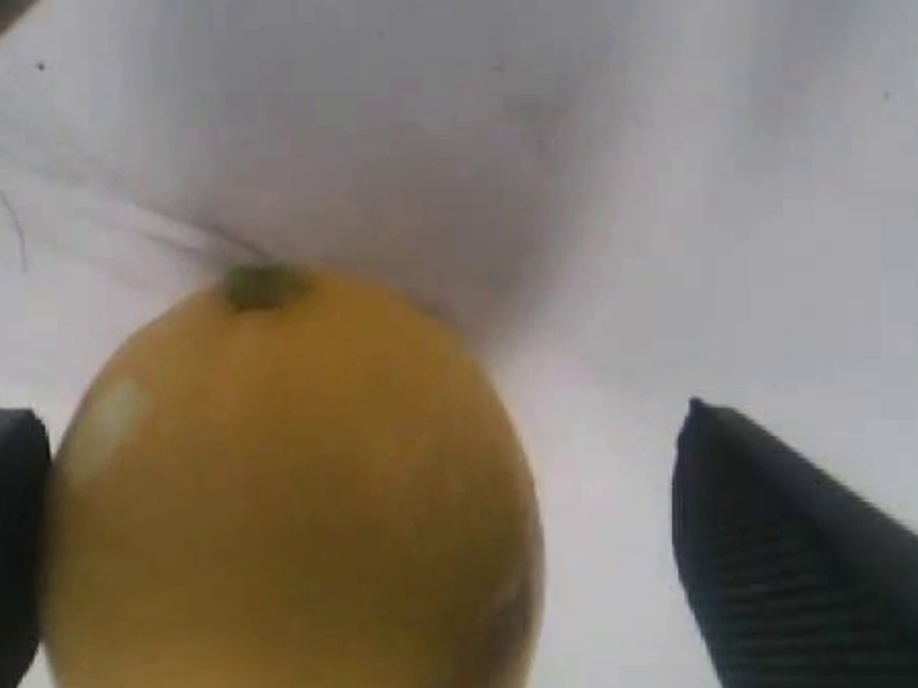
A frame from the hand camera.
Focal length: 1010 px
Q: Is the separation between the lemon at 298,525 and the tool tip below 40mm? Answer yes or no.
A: yes
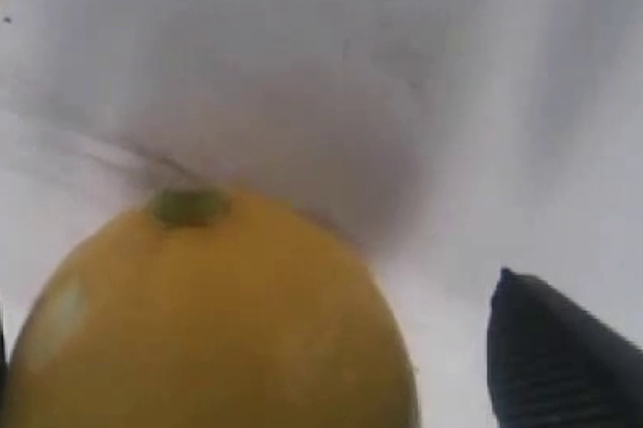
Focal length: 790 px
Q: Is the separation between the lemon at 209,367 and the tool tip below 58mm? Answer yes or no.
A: yes
